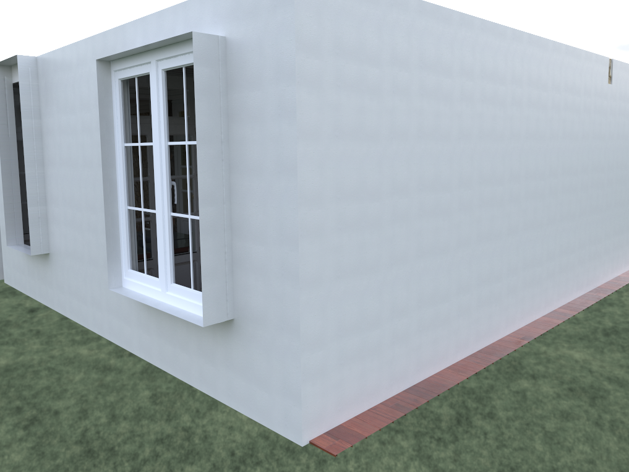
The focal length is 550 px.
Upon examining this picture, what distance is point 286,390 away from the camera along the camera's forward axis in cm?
367

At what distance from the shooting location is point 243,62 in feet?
11.7

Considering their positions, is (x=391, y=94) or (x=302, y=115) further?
(x=391, y=94)

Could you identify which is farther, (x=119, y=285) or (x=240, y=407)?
(x=119, y=285)

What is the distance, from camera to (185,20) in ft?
13.1

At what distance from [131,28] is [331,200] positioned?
98.4 inches

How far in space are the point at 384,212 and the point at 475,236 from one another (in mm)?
1355

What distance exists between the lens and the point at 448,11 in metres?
4.29

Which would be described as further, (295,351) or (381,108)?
(381,108)

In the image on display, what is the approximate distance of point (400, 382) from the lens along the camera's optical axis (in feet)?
14.2

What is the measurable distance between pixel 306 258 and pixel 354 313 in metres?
0.64

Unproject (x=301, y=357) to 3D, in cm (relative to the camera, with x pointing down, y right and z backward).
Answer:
(77, -8, -353)

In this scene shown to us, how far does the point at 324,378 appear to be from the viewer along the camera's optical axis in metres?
3.70

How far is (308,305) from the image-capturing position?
352 cm

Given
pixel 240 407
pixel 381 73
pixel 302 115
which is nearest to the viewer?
pixel 302 115

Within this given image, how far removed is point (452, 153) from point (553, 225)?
2287mm

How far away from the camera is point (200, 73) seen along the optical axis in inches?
141

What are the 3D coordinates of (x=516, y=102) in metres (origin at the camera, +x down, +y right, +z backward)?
(-1.29, 1.96, -5.25)

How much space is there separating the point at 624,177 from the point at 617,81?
4.60ft

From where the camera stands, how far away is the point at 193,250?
6330mm

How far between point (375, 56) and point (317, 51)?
56 centimetres

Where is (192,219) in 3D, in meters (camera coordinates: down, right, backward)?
(-0.19, -1.40, -6.27)

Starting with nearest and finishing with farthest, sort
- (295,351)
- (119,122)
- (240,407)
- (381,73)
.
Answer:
(295,351) < (381,73) < (240,407) < (119,122)
